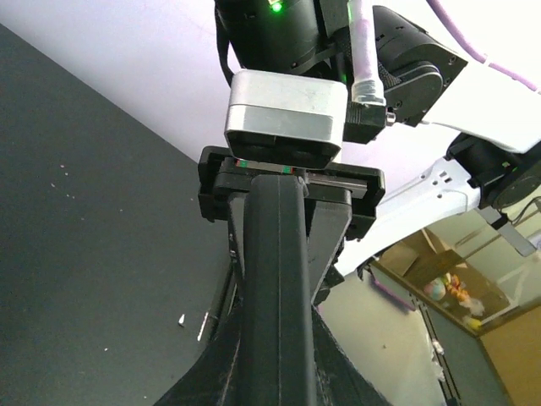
Tell me if the spot at 31,183 is beyond 700 mm from the camera. Yes or no?
no
How much deeper does the spot at 41,302 sit in the image than the spot at 278,182?
approximately 241 mm
What's the depth to the spot at 409,238?
approximately 2889 mm
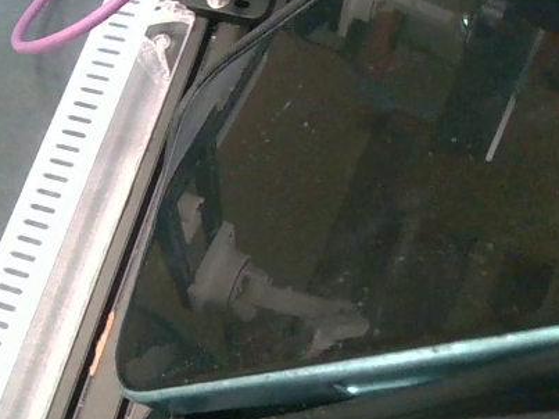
Tell me if the spot at 297,346 is beyond 100 mm from the camera. Yes or no?
no
What's the depth to the spot at 43,190?
approximately 347 mm
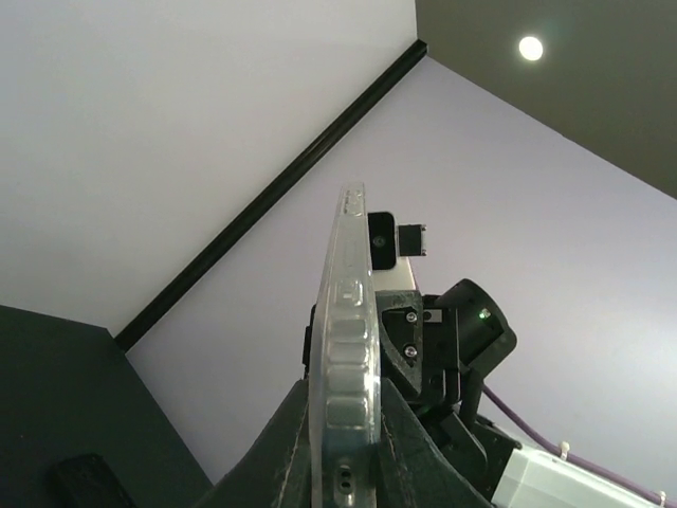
Tell me if the spot at 403,266 is beyond 500 mm from the camera. Yes or no?
no
What's the depth to the spot at 386,215?
approximately 288 mm
